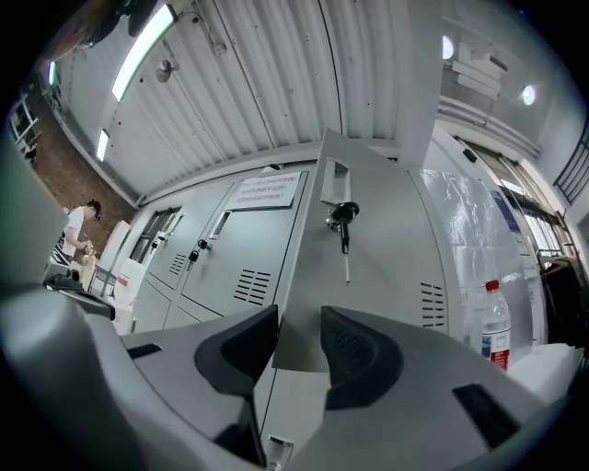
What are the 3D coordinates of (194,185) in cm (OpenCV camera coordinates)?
(-161.7, -82.8, 181.3)

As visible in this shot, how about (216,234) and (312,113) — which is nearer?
(216,234)

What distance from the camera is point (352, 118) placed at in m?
0.970

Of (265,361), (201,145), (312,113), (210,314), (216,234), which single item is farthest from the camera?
(201,145)

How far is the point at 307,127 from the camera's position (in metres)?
1.139

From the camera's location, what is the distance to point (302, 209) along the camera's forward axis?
32.3cm

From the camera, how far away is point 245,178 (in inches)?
18.79

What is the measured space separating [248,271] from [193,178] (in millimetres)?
2253

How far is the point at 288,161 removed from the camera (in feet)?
4.267

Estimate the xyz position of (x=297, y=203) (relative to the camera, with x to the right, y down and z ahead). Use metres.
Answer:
(0.000, -0.084, 0.335)

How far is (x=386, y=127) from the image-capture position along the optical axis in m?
0.940

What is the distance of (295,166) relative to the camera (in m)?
1.298

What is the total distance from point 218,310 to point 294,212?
0.267 m

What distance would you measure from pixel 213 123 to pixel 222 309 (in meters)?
1.872

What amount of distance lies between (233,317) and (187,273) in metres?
0.347

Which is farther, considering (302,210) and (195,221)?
(195,221)

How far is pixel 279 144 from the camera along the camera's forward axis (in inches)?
53.12
